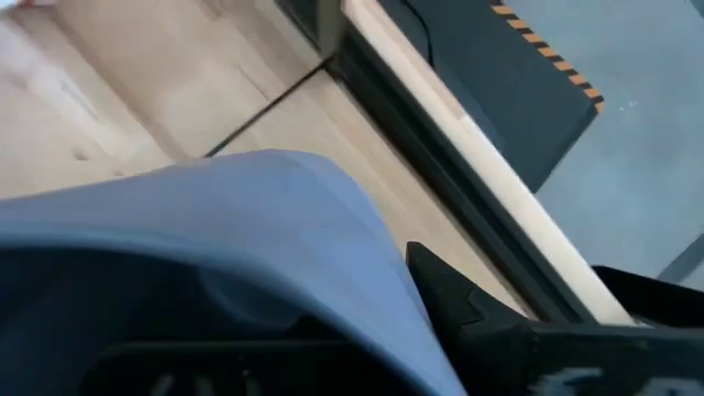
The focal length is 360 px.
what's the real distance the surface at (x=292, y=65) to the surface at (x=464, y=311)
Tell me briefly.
Best guess: 0.171 m.
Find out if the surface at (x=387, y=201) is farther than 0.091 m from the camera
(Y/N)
Y
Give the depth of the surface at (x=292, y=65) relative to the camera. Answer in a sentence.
I'd estimate 0.196 m.
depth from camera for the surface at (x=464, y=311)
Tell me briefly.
Estimated at 0.066 m.
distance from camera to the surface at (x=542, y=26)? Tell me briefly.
Close to 1.119 m.
